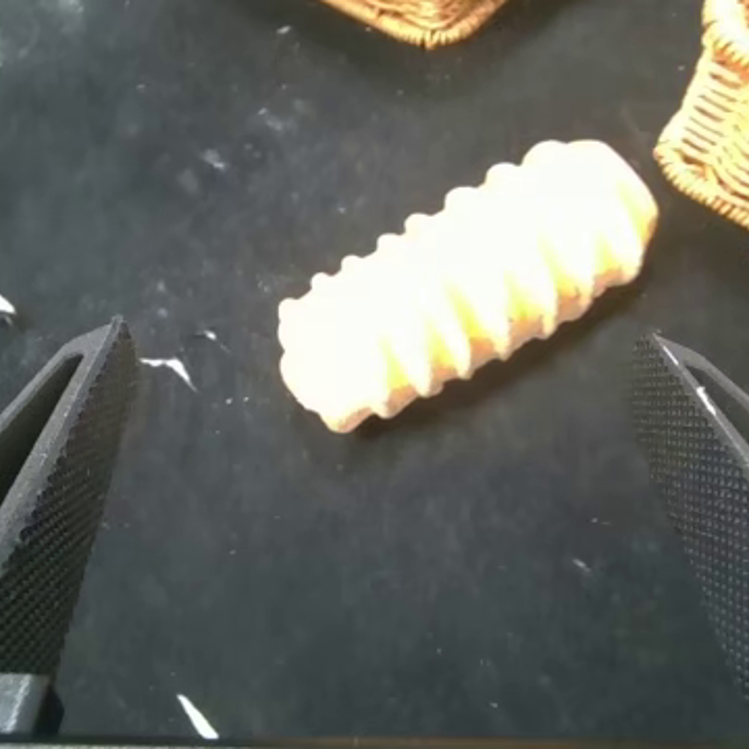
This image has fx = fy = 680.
> Need the ridged orange-and-cream bread roll at (496,269)'s length. I need it in centimeters.
Around 14.5 cm.
